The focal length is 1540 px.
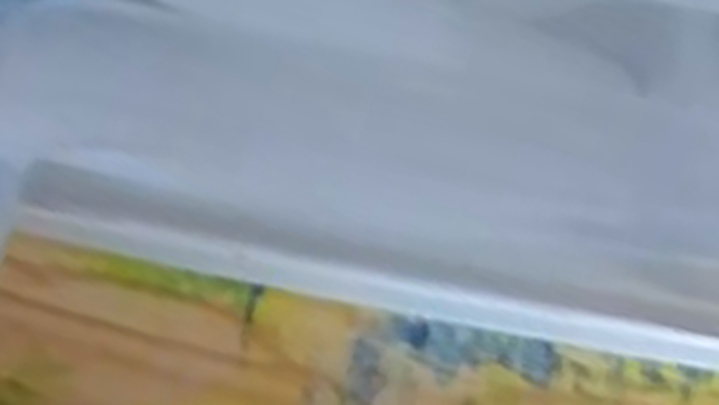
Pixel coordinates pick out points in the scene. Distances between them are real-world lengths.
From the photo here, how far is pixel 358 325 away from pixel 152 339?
27mm

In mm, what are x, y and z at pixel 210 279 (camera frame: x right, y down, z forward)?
(-20, 10, 207)

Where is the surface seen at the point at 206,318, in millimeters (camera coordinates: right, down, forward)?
(-20, 15, 204)

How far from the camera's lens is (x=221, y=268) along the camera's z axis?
0.680ft

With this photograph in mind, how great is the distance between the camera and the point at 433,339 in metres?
0.20

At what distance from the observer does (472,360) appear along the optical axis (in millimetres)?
204

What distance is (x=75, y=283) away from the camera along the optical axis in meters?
0.20

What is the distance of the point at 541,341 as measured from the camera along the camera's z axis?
0.676 ft

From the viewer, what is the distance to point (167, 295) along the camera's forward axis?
0.673 feet

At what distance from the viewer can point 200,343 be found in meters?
0.20

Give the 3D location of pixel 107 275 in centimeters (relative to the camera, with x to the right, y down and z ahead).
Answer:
(-3.4, 1.0, 20.5)

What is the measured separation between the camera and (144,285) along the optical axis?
205mm

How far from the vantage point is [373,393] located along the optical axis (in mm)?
200

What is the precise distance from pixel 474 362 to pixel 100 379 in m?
0.05
